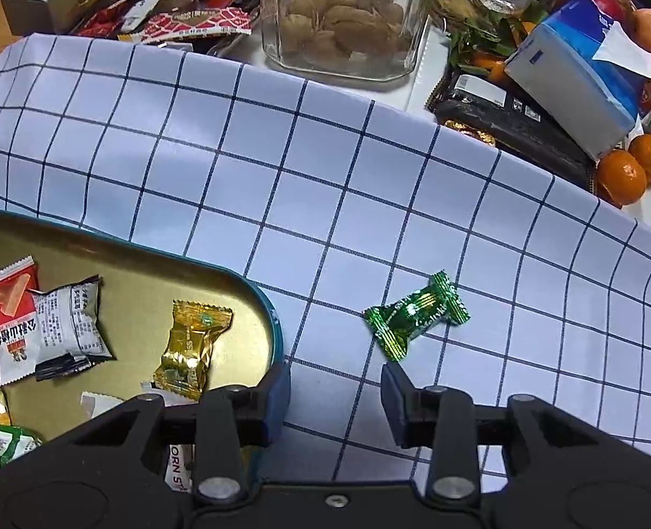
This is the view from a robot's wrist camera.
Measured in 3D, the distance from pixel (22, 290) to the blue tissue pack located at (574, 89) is 39.8 cm.
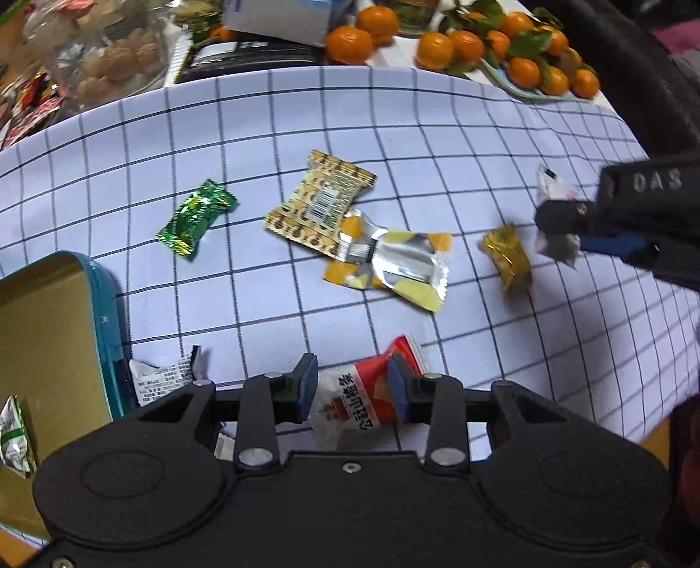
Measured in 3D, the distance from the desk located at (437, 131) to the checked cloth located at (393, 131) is 4.0 cm.
